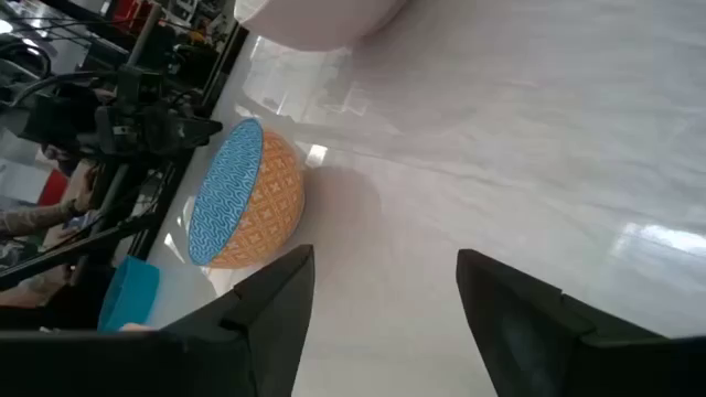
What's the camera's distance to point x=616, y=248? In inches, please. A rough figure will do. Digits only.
5

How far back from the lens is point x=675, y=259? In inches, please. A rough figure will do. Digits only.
4

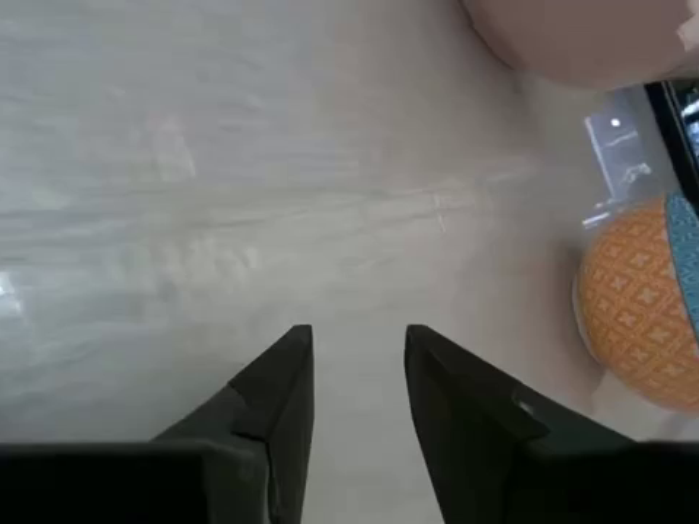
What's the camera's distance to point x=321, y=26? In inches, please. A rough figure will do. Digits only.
9

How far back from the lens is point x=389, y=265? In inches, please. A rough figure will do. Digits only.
9

